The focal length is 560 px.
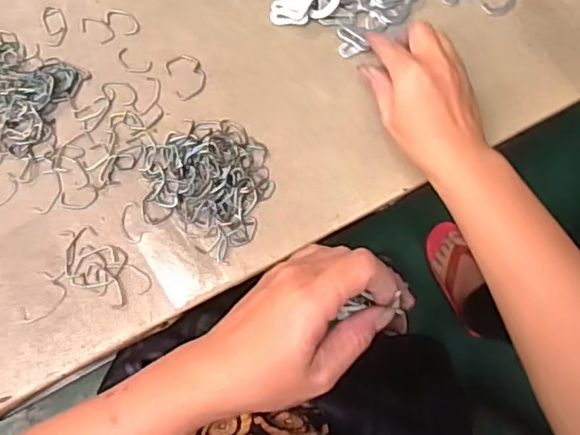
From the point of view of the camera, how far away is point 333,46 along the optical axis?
49.6 cm

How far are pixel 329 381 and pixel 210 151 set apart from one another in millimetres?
218

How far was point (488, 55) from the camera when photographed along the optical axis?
50.5 centimetres

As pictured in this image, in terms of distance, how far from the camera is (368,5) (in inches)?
19.56

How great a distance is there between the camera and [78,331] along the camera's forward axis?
17.98 inches

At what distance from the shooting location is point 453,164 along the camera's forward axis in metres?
0.41

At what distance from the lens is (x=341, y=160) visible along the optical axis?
482 millimetres

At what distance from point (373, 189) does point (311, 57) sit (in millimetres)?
130

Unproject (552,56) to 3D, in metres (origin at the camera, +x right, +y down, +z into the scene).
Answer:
(0.235, -0.147, 0.506)

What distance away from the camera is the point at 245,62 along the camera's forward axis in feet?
1.60

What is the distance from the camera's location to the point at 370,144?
1.592 feet

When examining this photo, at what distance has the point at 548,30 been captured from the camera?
0.51 m

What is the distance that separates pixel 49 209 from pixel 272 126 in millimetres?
201

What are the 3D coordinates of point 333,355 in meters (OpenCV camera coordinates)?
(0.023, 0.073, 0.334)

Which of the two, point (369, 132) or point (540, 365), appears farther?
point (369, 132)

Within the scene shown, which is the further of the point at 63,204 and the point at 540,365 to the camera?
the point at 63,204

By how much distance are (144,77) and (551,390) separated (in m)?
0.38

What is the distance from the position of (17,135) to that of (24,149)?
14 mm

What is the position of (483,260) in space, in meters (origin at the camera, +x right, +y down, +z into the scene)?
(0.130, 0.025, 0.404)

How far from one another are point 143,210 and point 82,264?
6.4 centimetres
